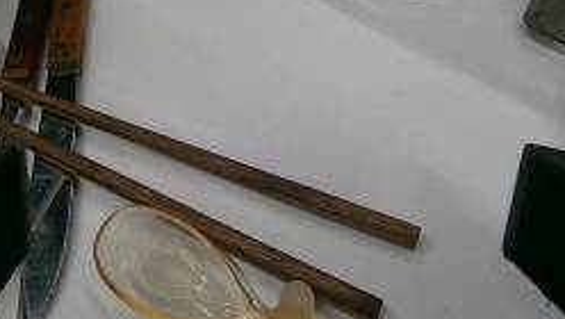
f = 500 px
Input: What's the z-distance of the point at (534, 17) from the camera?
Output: Roughly 192 mm.
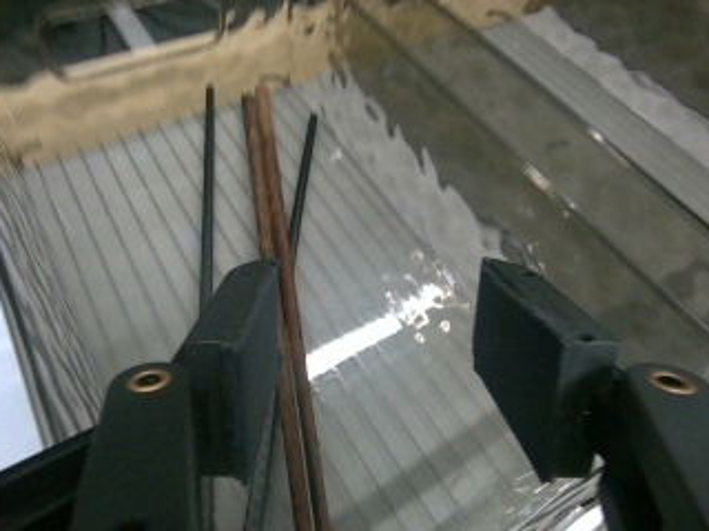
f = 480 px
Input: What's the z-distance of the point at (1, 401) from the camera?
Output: Roughly 168 mm.
